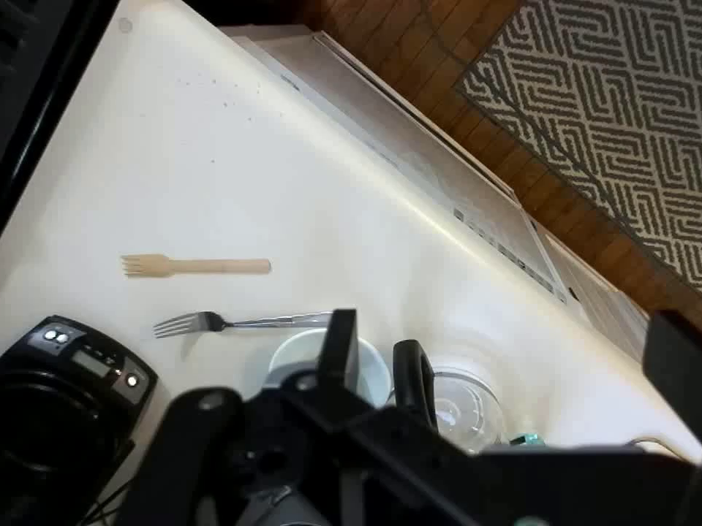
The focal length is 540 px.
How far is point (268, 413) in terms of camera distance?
0.377 ft

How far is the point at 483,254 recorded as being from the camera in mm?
561

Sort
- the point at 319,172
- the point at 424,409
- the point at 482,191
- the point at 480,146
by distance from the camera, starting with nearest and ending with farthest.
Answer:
the point at 424,409, the point at 319,172, the point at 482,191, the point at 480,146

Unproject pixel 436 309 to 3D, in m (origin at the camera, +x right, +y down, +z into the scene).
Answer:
(0.095, 0.051, 0.586)

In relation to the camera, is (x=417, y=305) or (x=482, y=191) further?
(x=482, y=191)

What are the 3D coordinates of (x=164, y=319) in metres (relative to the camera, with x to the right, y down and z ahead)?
(-0.210, 0.064, 0.631)

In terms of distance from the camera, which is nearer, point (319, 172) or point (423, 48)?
point (319, 172)

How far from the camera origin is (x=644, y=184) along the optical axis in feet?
4.456

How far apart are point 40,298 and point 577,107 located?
1.211 m

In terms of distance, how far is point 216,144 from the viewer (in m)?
0.538

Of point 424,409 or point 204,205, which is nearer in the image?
point 424,409

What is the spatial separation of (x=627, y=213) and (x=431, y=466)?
151.5cm

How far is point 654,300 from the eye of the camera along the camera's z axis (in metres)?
1.495

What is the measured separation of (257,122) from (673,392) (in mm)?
458

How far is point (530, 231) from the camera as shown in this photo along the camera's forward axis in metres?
1.085

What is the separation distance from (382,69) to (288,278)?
906 millimetres

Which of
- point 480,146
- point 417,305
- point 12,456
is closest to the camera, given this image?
point 417,305

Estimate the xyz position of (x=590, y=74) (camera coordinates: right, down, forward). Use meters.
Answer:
(0.586, -0.462, 1.269)

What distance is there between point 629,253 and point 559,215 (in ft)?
0.778

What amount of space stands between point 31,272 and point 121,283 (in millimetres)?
98

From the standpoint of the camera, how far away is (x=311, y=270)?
1.914 feet

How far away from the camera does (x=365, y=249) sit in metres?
0.566

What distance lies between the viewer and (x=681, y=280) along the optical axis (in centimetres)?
145.8
